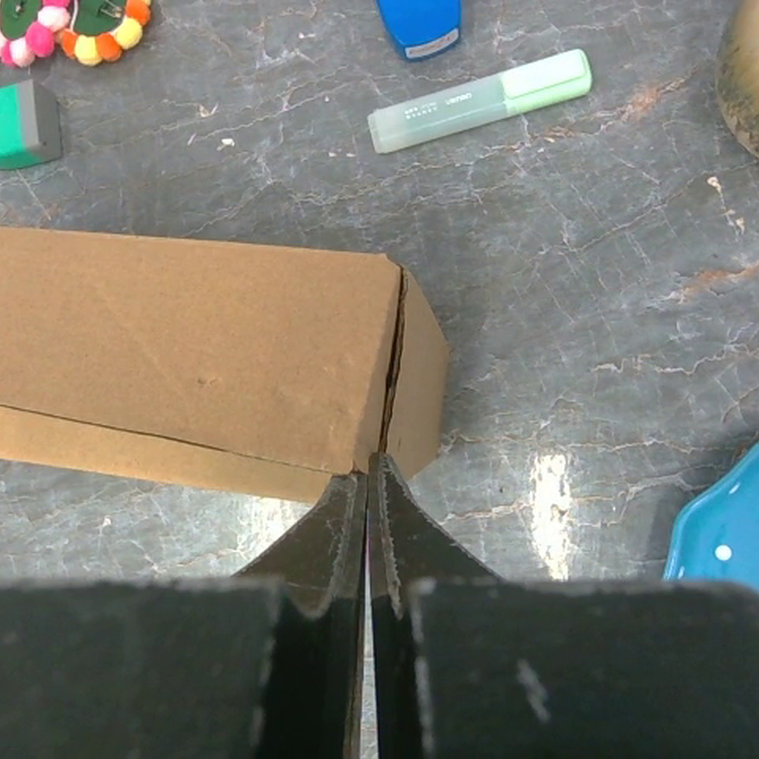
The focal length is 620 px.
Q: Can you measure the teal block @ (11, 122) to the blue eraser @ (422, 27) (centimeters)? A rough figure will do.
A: The teal block @ (11, 122) and the blue eraser @ (422, 27) sit about 25 centimeters from each other.
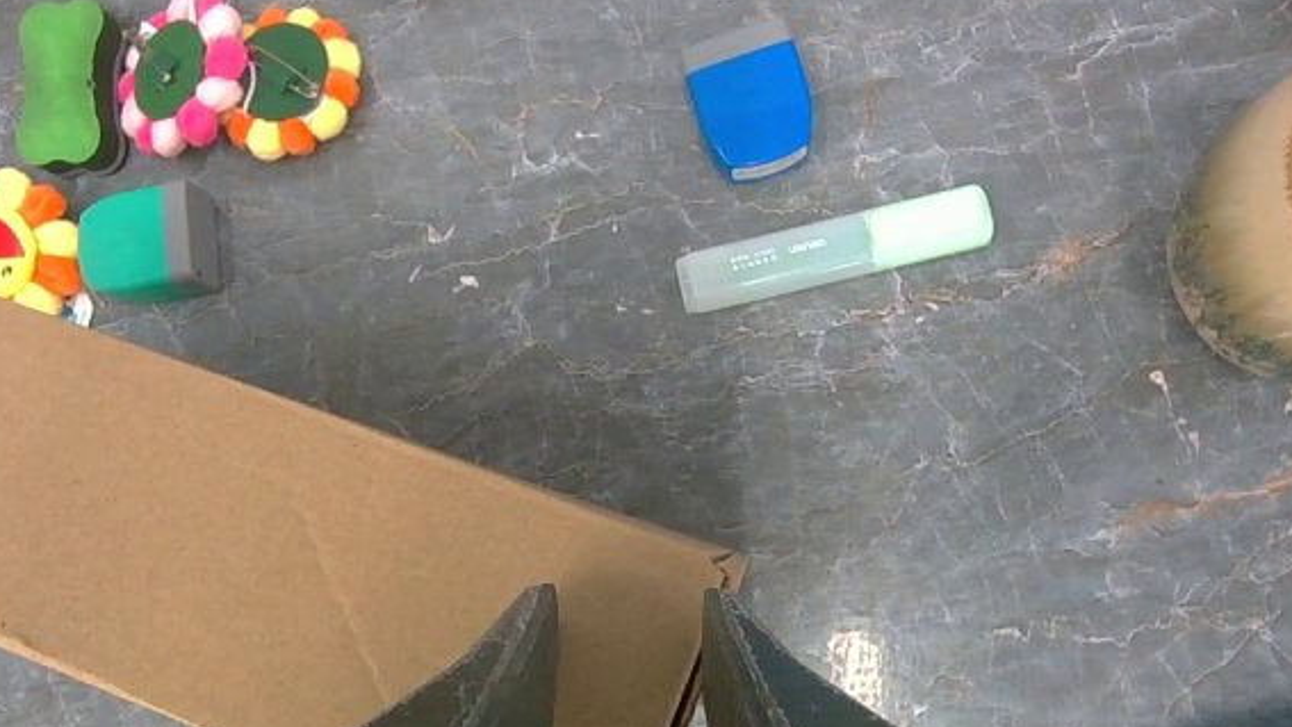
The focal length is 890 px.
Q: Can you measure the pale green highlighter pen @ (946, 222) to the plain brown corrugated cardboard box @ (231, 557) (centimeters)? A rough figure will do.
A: The pale green highlighter pen @ (946, 222) and the plain brown corrugated cardboard box @ (231, 557) sit about 27 centimeters from each other.
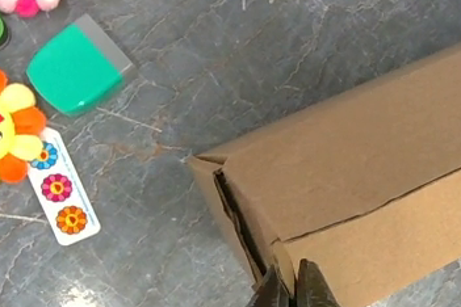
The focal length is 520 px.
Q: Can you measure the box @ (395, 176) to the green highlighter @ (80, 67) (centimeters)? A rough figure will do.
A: The box @ (395, 176) and the green highlighter @ (80, 67) sit about 22 centimeters from each other.
